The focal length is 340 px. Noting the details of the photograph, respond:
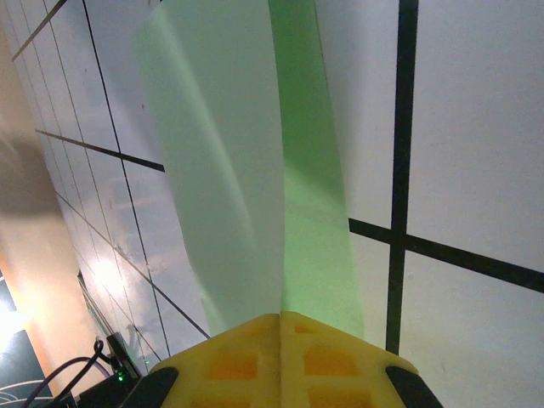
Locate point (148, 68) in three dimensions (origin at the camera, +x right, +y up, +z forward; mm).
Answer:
(-56, 64, 152)

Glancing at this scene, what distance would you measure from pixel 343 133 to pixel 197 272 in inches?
4.92

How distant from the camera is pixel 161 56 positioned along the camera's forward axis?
0.138 metres

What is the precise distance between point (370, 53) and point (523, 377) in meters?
0.073

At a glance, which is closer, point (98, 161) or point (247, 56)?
point (247, 56)

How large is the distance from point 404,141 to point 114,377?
515 mm

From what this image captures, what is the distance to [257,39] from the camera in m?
0.093

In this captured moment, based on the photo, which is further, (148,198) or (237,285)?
(148,198)

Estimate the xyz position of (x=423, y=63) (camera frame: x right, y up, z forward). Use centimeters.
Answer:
(2.9, 2.7, 6.3)

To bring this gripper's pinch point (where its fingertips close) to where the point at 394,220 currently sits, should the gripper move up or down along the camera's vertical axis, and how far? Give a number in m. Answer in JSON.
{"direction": "up", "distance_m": 0.031}

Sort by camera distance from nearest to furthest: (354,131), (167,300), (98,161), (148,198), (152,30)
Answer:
1. (354,131)
2. (152,30)
3. (148,198)
4. (167,300)
5. (98,161)

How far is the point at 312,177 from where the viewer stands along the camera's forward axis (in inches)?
3.61

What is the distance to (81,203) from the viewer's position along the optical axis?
1.302 feet

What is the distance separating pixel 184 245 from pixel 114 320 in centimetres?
37.2

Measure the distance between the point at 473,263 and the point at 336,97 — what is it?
4.7cm

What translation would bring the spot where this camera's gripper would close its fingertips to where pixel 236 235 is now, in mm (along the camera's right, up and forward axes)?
(-16, 23, 41)

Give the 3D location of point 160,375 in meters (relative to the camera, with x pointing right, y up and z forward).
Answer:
(-0.021, -0.031, 0.062)

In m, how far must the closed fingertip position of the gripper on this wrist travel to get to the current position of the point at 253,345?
0.022

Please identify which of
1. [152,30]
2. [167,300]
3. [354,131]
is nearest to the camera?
[354,131]

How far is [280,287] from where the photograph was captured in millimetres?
120

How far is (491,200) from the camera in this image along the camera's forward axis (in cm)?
6.1

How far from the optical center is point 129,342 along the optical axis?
1.405ft

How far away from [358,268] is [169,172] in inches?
4.47

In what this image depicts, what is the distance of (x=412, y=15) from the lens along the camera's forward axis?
0.062 metres

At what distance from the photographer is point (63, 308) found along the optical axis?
2.233 feet

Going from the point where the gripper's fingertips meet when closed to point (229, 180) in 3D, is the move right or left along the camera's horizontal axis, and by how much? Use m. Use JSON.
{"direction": "left", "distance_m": 0.018}

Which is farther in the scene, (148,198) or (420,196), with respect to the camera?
(148,198)
